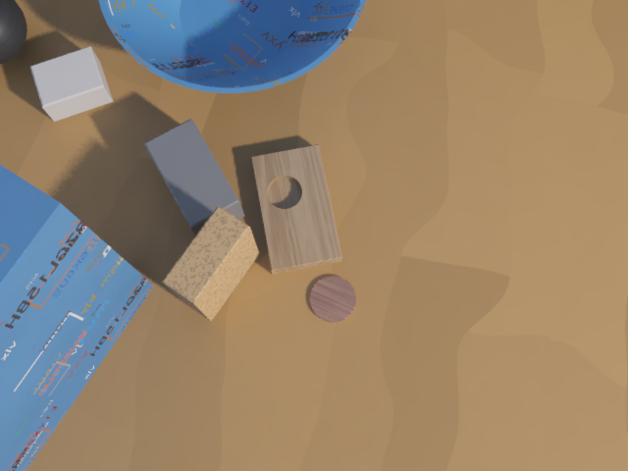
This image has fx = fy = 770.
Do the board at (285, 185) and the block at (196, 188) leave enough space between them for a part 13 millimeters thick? Nope.
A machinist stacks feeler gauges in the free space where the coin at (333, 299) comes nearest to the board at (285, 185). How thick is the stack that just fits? 7 millimeters.
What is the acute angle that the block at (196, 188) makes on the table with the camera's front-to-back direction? 28°.
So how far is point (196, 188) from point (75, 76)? 98 millimeters.
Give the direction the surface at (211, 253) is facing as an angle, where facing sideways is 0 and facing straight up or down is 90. 90°.
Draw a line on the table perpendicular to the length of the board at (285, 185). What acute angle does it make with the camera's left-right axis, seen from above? 9°.
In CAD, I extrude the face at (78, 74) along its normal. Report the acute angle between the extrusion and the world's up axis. 0°.
